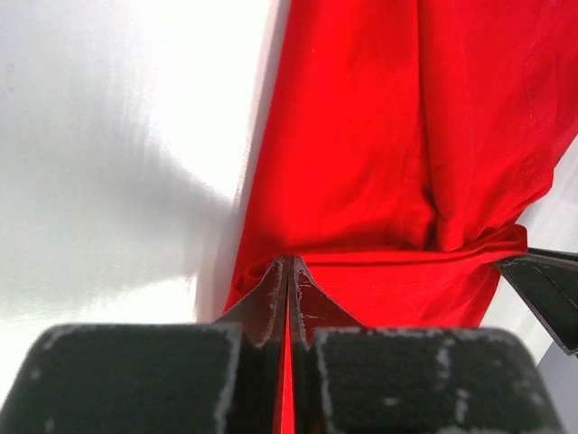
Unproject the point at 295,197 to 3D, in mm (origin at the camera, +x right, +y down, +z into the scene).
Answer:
(2, -8, 148)

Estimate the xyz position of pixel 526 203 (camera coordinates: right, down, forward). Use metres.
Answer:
(0.164, -0.009, 0.241)

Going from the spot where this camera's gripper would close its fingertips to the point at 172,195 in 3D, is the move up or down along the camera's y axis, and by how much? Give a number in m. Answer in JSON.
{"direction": "up", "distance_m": 0.025}

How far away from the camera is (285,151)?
13.5cm

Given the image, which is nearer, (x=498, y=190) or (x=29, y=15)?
(x=29, y=15)

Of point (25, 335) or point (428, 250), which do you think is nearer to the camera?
point (25, 335)

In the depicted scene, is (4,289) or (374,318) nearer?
(4,289)

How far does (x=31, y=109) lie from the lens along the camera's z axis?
85mm

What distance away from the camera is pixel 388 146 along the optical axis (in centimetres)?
16.7

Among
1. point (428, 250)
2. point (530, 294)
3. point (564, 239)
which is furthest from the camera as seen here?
point (564, 239)

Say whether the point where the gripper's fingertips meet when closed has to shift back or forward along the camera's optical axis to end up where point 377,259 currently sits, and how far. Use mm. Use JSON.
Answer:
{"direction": "forward", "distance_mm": 40}

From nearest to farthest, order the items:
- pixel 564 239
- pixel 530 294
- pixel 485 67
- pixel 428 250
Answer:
pixel 485 67 → pixel 428 250 → pixel 530 294 → pixel 564 239

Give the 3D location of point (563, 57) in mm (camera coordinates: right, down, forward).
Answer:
(159, -93, 203)

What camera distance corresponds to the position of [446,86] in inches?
6.14

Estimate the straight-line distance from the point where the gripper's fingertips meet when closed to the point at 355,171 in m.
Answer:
0.052

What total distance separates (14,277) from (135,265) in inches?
1.27

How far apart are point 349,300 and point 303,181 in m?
0.083

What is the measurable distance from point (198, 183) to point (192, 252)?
2.7cm

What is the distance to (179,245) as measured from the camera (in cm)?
12.4

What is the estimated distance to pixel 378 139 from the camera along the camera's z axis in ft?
0.532

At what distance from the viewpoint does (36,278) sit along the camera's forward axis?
102mm

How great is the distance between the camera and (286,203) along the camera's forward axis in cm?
14.6

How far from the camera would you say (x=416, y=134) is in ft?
0.566

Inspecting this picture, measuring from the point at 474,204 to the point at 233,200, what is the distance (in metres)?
0.162

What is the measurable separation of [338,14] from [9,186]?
4.42 inches

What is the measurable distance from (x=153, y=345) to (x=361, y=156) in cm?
14.2

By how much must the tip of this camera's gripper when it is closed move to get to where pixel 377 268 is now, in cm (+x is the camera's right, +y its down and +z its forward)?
(4.9, 1.0, 4.2)
